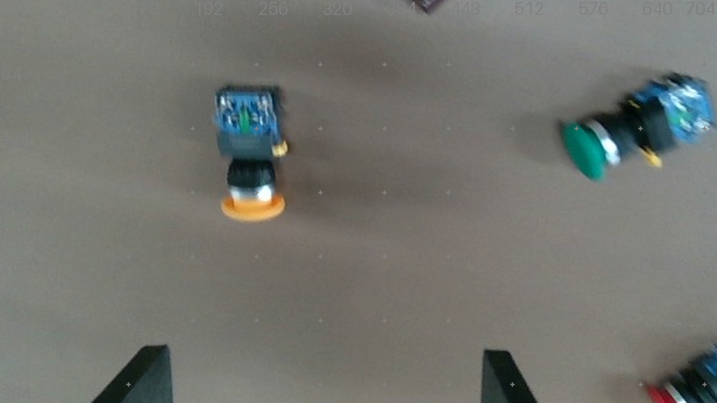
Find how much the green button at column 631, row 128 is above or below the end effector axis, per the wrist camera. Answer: 6.6 cm up in the tool frame.
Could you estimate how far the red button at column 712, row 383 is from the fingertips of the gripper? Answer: Close to 35.2 cm.
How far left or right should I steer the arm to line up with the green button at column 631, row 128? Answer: That's 17.0 cm right.
